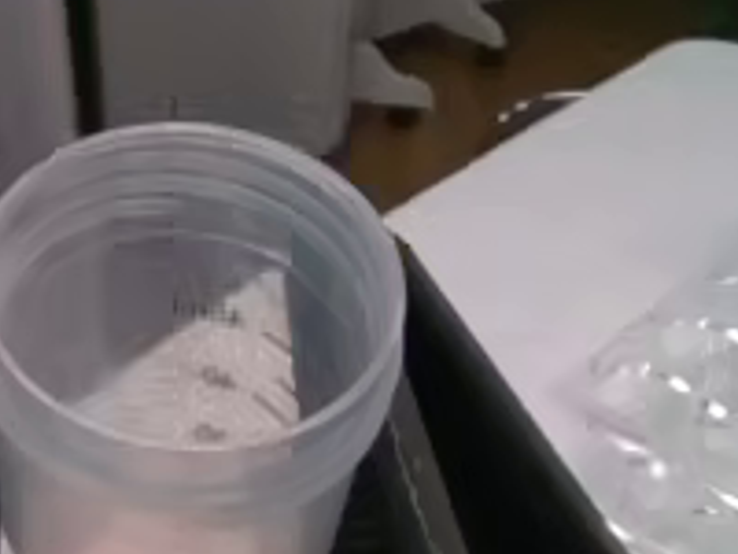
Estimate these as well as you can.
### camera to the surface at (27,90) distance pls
1136 mm.

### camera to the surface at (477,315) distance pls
563 mm.

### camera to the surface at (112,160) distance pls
102 mm.

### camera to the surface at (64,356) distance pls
107 mm.

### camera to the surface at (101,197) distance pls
103 mm.

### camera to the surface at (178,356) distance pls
113 mm.

